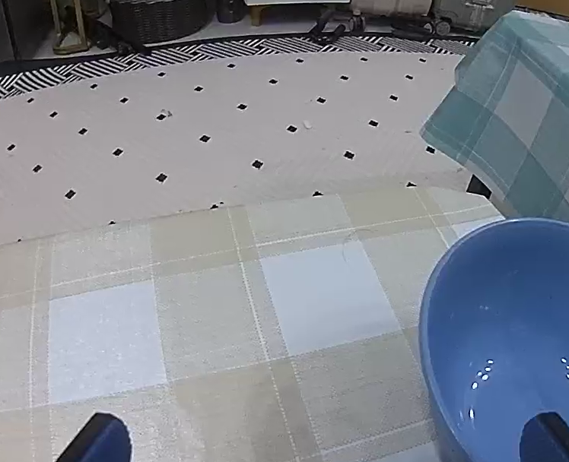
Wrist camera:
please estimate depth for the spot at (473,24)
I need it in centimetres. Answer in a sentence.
The spot at (473,24) is at a depth of 151.2 centimeters.
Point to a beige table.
(102,324)
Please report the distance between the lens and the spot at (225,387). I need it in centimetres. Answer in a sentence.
The range from the camera to the spot at (225,387) is 25.3 centimeters.
